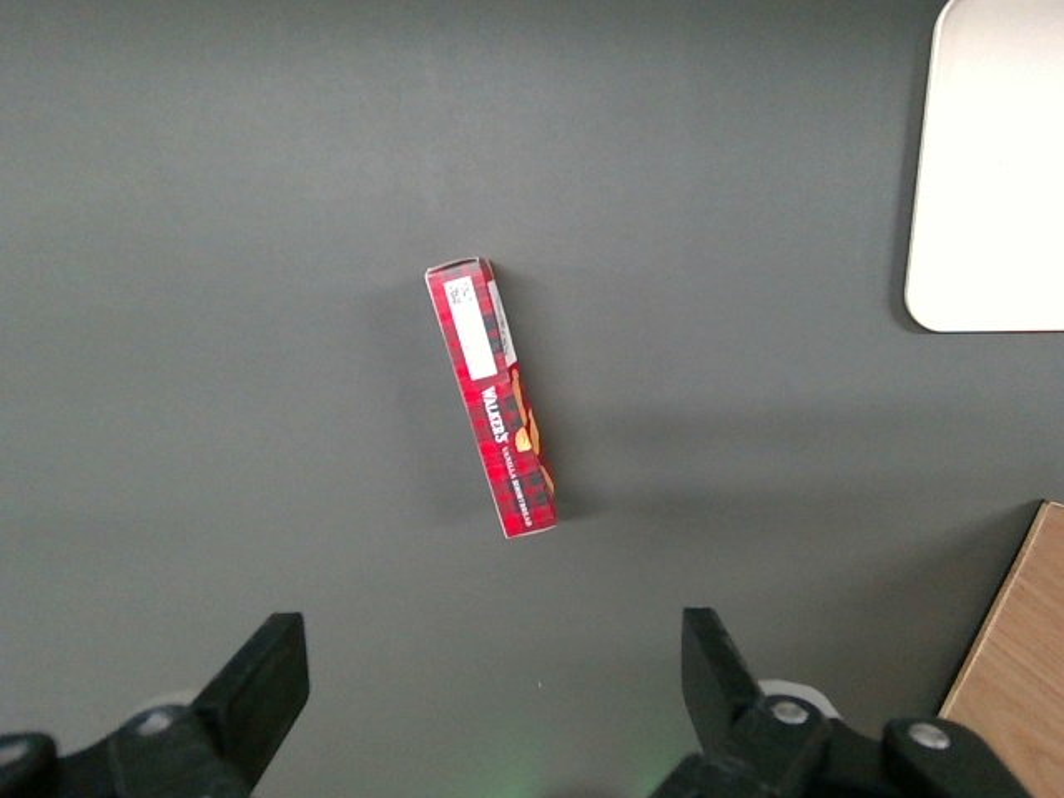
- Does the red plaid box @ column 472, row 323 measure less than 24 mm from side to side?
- No.
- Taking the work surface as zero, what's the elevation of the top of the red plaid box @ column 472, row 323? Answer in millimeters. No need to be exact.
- About 99 mm.
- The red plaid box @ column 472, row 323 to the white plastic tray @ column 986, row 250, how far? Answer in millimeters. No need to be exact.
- About 431 mm.
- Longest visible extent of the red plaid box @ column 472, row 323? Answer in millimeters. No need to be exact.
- About 214 mm.
